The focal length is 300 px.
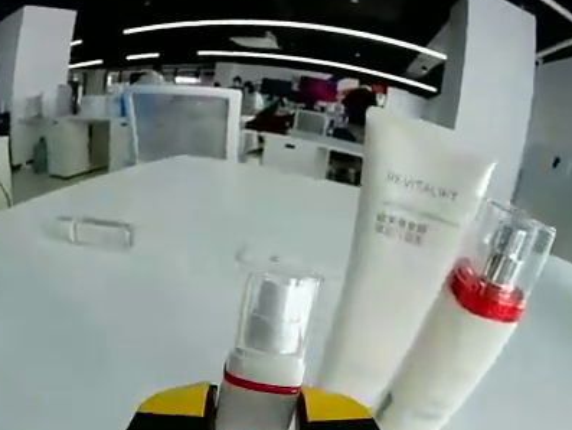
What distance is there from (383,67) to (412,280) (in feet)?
18.933

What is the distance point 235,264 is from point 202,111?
0.797 m

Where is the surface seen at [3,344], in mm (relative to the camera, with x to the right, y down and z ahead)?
(-224, 97, 147)

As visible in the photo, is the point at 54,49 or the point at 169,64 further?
the point at 169,64

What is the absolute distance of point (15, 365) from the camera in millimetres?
136

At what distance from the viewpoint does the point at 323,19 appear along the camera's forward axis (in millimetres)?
3991

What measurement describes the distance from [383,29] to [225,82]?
2.883 meters

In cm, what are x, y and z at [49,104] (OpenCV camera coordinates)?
(-275.7, -144.3, 267.8)

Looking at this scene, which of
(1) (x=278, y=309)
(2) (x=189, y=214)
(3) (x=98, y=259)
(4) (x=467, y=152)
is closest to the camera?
(1) (x=278, y=309)

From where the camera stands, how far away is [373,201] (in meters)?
0.125

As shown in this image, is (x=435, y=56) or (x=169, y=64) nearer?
(x=435, y=56)

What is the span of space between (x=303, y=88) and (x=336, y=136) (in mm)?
1512

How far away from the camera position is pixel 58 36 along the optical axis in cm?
288.2

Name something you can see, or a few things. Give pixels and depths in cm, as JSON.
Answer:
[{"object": "red collar", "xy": [489, 296], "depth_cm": 10.9}, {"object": "white table", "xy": [33, 362], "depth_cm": 14.6}, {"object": "small white pump bottle", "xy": [260, 388], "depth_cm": 8.4}, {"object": "tall white tube", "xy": [401, 264], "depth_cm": 12.4}]

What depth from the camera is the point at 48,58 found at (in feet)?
9.367

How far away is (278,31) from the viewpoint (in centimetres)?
468.5

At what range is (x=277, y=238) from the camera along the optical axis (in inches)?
17.41

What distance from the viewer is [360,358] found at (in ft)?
0.457
